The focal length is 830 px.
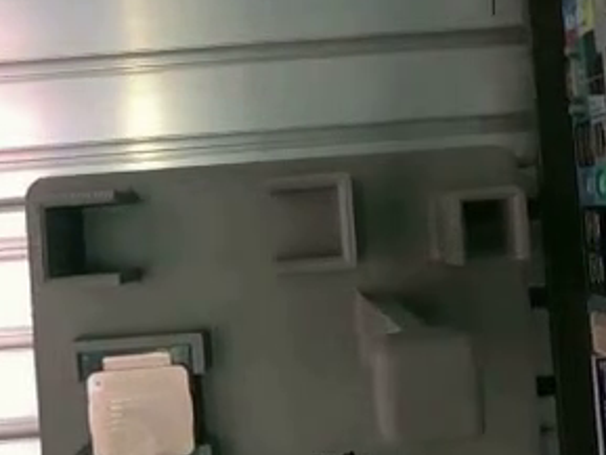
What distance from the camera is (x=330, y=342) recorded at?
367mm

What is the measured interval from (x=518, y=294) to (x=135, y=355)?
16.8cm

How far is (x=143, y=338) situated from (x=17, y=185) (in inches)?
3.56

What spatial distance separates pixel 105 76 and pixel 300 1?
0.308 feet

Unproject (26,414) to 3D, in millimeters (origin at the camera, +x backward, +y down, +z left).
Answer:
(-372, 82, 122)

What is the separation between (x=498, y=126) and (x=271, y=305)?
0.129m

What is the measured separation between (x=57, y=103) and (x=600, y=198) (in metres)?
0.236

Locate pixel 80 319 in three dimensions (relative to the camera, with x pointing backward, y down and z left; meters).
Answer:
(-0.365, 0.040, 0.097)

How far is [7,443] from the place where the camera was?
0.372 m

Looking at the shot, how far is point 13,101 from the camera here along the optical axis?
36.8 centimetres

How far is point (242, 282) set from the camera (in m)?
0.365

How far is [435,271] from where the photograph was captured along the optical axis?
1.205ft

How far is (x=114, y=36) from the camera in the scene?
0.369m

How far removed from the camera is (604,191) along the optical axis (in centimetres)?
32.9

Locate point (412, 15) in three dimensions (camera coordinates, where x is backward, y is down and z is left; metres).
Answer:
(-0.370, -0.096, -0.049)

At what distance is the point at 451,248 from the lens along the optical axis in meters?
0.336

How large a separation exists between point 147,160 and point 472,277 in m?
0.154

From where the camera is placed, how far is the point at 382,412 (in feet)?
0.760
